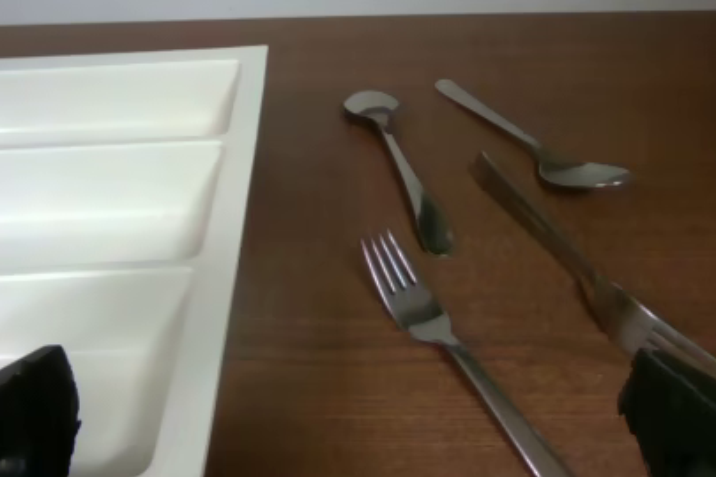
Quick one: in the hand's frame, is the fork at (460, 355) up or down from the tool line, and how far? 124mm down.
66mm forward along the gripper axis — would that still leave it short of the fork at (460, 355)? Yes.
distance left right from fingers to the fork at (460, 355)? 52mm right.
